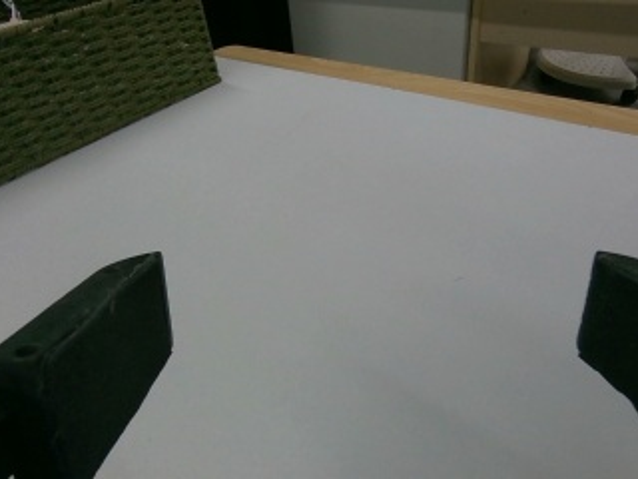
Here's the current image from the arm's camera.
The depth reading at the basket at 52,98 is 42 centimeters.
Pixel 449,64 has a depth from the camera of 146 centimeters.
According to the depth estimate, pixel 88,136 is 45 centimeters from the camera.
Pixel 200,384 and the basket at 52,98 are 34 centimeters apart.
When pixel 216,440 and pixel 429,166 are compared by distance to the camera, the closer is pixel 216,440.
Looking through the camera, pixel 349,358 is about 22 centimeters away.
